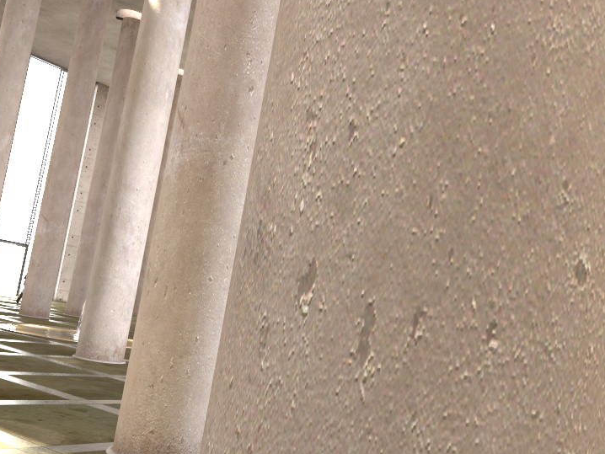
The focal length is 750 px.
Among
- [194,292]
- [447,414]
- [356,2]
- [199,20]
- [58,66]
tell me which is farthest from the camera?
[58,66]

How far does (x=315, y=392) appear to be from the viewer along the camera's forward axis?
3.80 ft

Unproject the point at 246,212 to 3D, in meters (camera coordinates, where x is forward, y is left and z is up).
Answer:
(1.42, 0.11, 0.03)

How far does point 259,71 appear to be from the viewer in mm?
6304

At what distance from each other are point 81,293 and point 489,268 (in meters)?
25.3

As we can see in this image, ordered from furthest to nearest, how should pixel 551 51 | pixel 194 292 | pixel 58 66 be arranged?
pixel 58 66 → pixel 194 292 → pixel 551 51

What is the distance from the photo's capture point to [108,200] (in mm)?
13079

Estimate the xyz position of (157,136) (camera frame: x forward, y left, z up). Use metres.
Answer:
(13.23, 2.51, 1.57)

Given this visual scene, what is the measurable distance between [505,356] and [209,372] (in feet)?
16.9

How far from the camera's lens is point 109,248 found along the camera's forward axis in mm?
12878

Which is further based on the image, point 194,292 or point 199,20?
point 199,20

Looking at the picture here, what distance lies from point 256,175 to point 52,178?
70.7ft

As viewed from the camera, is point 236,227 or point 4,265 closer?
point 236,227

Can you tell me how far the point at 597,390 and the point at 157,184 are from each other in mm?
30947

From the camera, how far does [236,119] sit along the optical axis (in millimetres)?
6192

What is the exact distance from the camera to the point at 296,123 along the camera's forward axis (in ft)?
4.27

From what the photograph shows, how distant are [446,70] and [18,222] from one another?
35.1 meters

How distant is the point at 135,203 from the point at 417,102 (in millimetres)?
12207

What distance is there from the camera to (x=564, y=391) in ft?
3.76

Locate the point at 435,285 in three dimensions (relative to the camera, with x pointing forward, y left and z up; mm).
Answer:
(1124, -202, -90)

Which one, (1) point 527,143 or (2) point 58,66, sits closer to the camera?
(1) point 527,143

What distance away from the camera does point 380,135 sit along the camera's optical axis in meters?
1.19

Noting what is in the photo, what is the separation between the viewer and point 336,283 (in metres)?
1.18
